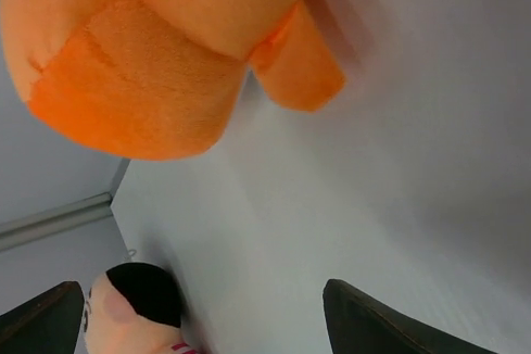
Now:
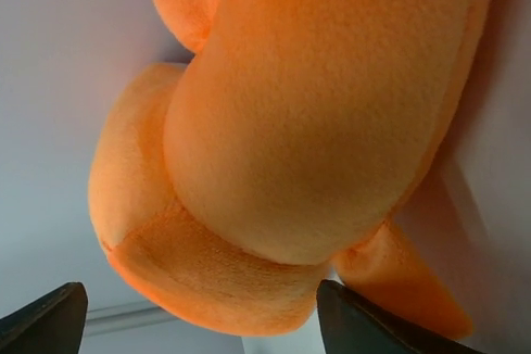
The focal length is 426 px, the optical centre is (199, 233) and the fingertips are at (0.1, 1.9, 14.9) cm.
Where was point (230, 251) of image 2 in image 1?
[176, 37]
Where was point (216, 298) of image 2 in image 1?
[160, 94]
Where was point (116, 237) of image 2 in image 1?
[56, 44]
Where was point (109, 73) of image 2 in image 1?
out of view
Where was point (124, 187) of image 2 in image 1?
out of view
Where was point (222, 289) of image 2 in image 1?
[166, 82]
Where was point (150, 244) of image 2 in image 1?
[99, 39]
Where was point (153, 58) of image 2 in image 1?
out of view
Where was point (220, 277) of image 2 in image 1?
[166, 67]
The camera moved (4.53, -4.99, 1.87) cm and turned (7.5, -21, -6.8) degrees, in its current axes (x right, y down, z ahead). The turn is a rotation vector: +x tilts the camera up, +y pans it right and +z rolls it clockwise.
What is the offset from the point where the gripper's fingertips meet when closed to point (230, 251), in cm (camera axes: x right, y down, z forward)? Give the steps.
Same point in image 1: (176, 37)
Lens distortion: small
Corrected for the turn = (176, 37) rotated by (-7.5, 21, 6.8) degrees = (355, 100)
Shift in y = 100 - 251 = -151 px
Pixels from centre = 100 - 233 = -133 px
Depth = (focal length × move down - pixels from centre × move ahead) / shift = (426 × (-4.99) - (-133) × 1.87) / (-151) = (-2125.74 - (-248.71)) / (-151) = -1877.03 / (-151) = 12.4 cm
Right of the camera = (x - centre x) × depth / focal length = (230 - 199) × 12.4 / 426 = 0.9 cm
Down from the camera = (y - centre y) × depth / focal length = (251 - 233) × 12.4 / 426 = 0.5 cm
Offset = (right, down, depth) - fingertips = (0.9, 0.5, 12.4) - (0.1, 1.9, 14.9) = (0.8, -1.4, -2.5) cm
Between the fingers? no
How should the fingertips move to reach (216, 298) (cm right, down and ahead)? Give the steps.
Same point in image 1: (160, 94)
Lens distortion: small
Corrected for the turn = (160, 94) rotated by (-7.5, 21, 6.8) degrees = (332, 155)
Shift in y = 155 - 298 = -143 px
Pixels from centre = 155 - 233 = -78 px
Depth = (focal length × move down - pixels from centre × move ahead) / shift = (426 × (-4.99) - (-78) × 1.87) / (-143) = (-2125.74 - (-145.86)) / (-143) = -1979.88 / (-143) = 13.8 cm
Right of the camera = (x - centre x) × depth / focal length = (216 - 199) × 13.8 / 426 = 0.6 cm
Down from the camera = (y - centre y) × depth / focal length = (298 - 233) × 13.8 / 426 = 2.1 cm
Offset = (right, down, depth) - fingertips = (0.6, 2.1, 13.8) - (0.1, 1.9, 14.9) = (0.5, 0.2, -1.1) cm
Between the fingers? yes
